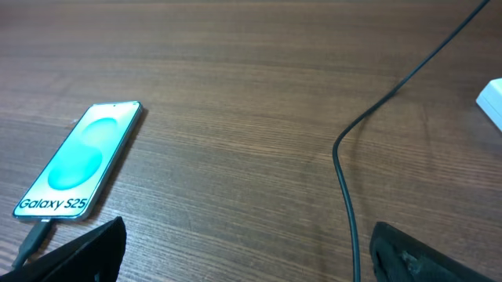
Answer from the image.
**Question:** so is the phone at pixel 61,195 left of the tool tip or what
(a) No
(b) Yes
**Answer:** (b)

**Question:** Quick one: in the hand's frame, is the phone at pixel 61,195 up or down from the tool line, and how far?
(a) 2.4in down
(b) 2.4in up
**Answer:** (a)

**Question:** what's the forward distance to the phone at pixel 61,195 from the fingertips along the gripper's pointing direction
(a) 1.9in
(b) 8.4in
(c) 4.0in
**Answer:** (c)

